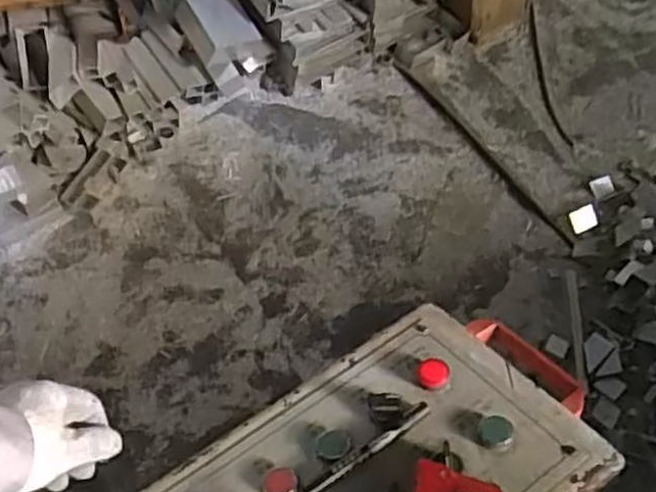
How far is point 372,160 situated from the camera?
1685 mm

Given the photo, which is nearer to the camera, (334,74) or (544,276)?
(544,276)

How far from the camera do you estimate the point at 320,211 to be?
1624 mm

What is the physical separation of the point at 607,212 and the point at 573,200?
74 mm

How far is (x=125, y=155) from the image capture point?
5.245 ft

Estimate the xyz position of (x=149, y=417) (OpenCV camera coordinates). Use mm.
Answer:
(-334, 322, 1410)

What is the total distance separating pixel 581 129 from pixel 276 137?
2.286 feet

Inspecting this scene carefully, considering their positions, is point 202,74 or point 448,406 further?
point 202,74

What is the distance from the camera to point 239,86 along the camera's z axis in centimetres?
162.9

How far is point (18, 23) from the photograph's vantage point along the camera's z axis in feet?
5.10

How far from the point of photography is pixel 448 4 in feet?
5.82

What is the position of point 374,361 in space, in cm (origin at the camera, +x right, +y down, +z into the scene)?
(4.3, 10.8, 70.8)

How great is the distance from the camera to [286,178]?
5.416ft

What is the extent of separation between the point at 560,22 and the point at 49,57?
1193 millimetres

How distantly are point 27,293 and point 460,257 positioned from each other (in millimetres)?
874

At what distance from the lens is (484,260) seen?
163.0cm

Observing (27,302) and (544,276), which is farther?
(544,276)

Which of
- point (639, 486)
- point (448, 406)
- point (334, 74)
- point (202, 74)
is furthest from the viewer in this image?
point (334, 74)

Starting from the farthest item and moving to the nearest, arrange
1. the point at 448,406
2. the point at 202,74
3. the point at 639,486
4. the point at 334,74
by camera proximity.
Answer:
the point at 334,74 > the point at 202,74 > the point at 639,486 > the point at 448,406

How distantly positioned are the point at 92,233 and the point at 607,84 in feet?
4.01

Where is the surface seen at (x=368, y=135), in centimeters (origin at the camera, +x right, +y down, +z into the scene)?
(8.7, -24.2, 171.6)

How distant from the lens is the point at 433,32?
1.83m

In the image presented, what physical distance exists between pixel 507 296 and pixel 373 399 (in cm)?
100.2
